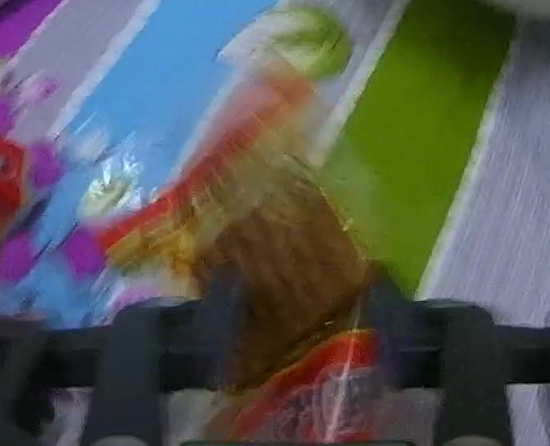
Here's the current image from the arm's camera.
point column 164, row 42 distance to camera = 23cm.
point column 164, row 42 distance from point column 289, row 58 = 5cm.
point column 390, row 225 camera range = 20cm.
